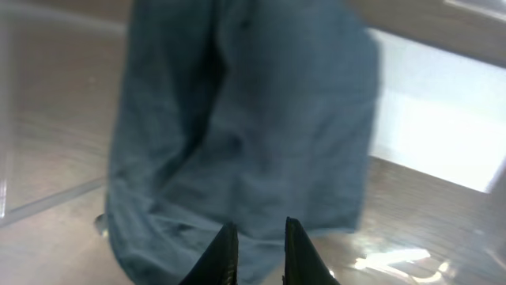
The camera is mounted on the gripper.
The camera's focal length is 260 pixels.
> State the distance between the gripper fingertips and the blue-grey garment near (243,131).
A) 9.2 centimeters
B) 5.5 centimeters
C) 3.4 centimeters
B)
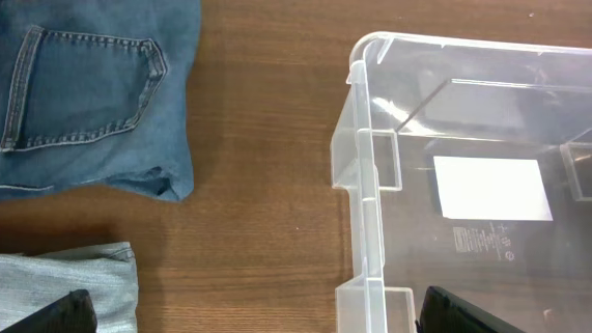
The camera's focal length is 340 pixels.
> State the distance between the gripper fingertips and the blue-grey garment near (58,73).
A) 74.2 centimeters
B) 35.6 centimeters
B)
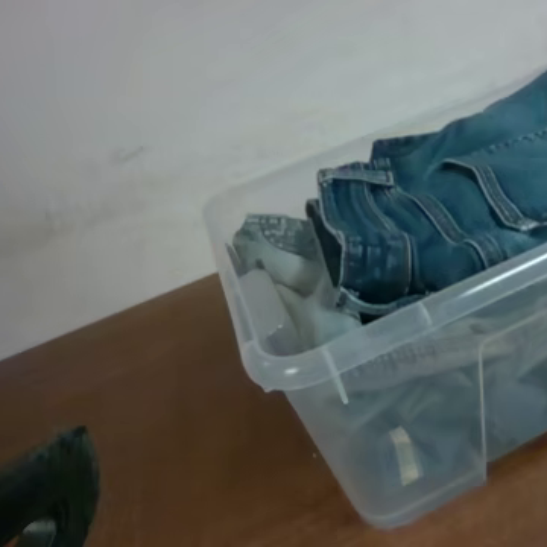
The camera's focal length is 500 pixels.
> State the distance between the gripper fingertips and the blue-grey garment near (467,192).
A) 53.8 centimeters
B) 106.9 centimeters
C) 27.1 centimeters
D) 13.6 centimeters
C)
